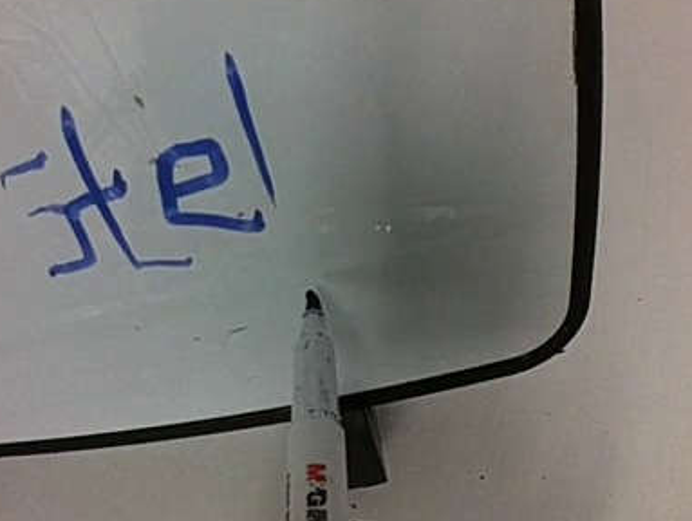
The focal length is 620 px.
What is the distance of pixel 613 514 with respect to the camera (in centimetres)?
17.6

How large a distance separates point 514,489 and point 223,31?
0.15 metres

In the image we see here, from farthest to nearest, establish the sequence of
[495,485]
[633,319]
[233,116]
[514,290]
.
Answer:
[633,319] → [495,485] → [514,290] → [233,116]

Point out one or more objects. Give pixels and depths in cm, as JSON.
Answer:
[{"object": "white-barrelled marker", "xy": [315, 451], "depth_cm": 9.9}]

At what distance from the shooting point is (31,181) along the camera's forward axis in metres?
0.12

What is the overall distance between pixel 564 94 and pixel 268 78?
59 millimetres

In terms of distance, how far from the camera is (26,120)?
4.33 inches

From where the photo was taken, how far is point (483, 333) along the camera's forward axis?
0.15 m

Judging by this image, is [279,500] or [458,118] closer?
[458,118]

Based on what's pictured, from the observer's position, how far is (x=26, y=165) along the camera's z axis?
0.12 meters

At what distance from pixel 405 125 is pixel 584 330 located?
120mm

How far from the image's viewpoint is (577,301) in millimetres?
150

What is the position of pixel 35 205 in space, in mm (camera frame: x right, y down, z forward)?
(-66, -11, 121)

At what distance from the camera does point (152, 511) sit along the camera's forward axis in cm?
18.4

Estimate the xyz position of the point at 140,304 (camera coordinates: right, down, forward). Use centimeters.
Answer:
(-4.8, 1.0, 13.9)

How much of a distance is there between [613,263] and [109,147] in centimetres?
17.6

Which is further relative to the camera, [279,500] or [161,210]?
[279,500]

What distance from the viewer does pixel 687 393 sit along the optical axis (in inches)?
7.50
